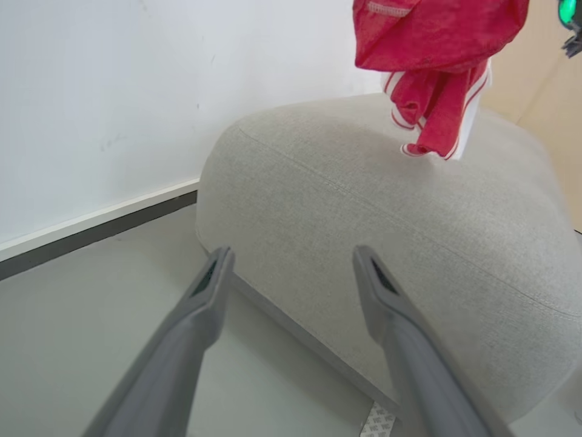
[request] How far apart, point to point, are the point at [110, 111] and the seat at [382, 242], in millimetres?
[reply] roughly 489 mm
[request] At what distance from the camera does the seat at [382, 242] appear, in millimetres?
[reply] Approximately 339 mm.
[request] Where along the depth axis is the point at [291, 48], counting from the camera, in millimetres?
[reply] Looks like 775 mm.
